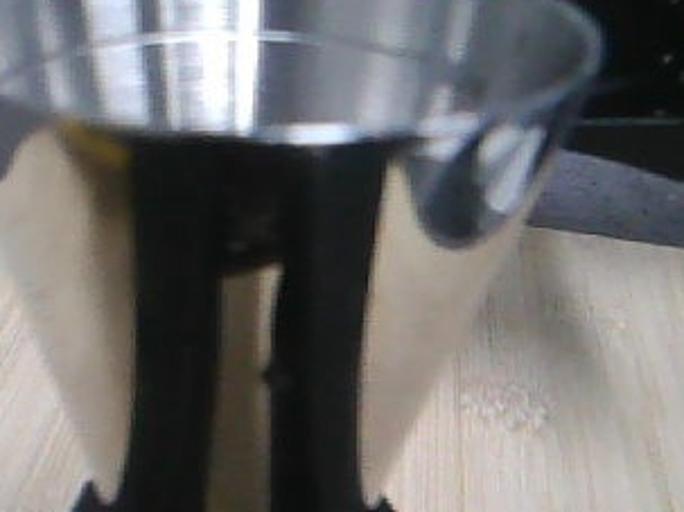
Which object lies further away from the lens, the jigger at (247,204) or the spot at (16,445)?
=> the spot at (16,445)
Work out how far the jigger at (247,204) is from the spot at (16,445).
=> 170 millimetres
Which has the larger distance to the camera, the spot at (84,256) or the spot at (658,504)?
=> the spot at (658,504)
